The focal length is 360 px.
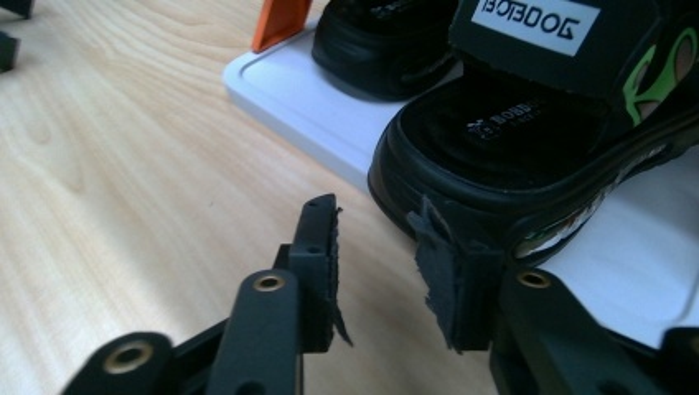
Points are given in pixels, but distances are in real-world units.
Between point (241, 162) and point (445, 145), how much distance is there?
0.350 feet

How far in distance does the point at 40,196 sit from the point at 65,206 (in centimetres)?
1.6

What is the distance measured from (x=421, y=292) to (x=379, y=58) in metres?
0.112

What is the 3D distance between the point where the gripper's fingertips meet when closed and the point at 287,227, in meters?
0.051

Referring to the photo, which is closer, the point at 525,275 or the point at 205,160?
the point at 525,275

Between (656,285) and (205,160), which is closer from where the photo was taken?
(656,285)

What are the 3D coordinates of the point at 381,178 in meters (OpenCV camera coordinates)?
(0.011, -0.006, 0.115)

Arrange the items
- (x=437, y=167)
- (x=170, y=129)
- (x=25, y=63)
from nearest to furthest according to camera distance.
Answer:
1. (x=437, y=167)
2. (x=170, y=129)
3. (x=25, y=63)

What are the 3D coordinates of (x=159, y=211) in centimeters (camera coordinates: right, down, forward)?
(-8.3, 0.6, 15.6)

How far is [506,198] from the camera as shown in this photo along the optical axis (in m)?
0.090

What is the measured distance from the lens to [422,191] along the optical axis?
9.8 centimetres

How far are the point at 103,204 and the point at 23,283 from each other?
0.040 meters

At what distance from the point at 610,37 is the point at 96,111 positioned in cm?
23.8

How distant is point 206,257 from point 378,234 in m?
0.069

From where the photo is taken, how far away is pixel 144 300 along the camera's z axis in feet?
0.429

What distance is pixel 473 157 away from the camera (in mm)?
99

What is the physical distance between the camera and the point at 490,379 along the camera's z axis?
0.368ft

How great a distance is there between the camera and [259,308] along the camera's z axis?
0.198ft

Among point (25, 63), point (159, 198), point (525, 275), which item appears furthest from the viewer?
point (25, 63)

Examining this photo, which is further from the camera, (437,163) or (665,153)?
(665,153)

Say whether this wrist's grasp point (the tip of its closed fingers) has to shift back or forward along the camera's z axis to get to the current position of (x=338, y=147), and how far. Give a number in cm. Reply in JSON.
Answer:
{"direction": "forward", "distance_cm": 5.2}

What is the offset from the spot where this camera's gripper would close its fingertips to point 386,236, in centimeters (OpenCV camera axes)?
(0.6, 0.9, 3.2)

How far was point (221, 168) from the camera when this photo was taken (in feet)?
0.561

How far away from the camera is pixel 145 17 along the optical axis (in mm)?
272

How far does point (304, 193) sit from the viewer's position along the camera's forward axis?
0.160 metres

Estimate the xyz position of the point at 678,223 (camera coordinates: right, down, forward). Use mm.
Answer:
(123, 10, 133)

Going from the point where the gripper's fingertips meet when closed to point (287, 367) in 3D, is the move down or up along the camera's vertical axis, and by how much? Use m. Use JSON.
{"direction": "down", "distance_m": 0.017}
